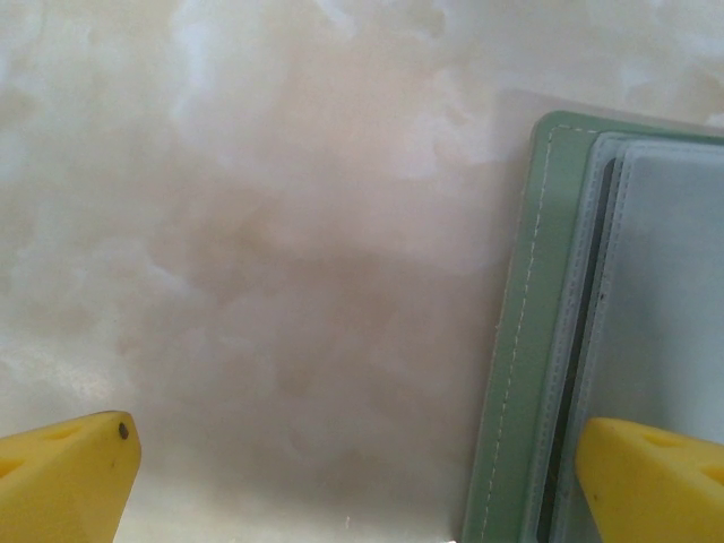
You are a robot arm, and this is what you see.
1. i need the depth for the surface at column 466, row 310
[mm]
The depth is 104 mm.
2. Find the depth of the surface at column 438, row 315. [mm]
Maybe 104 mm.
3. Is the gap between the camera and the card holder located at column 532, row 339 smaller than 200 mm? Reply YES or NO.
YES
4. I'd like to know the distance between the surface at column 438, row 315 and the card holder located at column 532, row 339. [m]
About 0.021 m, straight-line.
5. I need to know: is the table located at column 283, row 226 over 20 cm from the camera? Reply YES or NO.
NO
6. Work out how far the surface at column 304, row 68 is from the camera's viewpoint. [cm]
10.8 cm or so.
